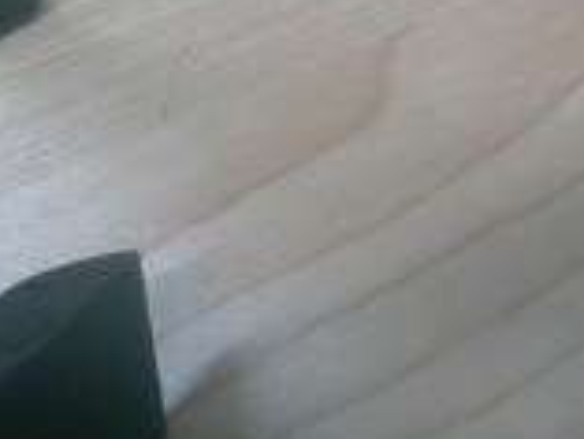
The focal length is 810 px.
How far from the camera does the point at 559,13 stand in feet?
0.505

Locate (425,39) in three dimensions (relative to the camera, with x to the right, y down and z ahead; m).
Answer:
(0.026, -0.035, 0.157)

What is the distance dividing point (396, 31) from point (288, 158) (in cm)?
3.3

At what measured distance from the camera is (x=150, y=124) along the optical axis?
0.160 meters

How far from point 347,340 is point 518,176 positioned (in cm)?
4.3

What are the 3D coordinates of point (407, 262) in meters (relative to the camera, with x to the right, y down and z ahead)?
(0.020, 0.007, 0.140)

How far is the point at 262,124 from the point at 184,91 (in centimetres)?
1.7

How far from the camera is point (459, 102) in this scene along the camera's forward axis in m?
0.150

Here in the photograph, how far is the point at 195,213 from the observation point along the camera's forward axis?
0.151m

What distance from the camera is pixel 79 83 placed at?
0.544 ft

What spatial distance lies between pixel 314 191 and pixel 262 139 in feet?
0.048

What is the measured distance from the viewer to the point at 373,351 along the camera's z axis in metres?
0.135

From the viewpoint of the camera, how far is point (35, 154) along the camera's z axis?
0.530ft

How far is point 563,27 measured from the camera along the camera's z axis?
15.3 cm

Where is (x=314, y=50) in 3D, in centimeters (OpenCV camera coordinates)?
(0.5, -3.2, 16.0)

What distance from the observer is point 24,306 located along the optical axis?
9.0cm

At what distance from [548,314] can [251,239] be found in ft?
0.176
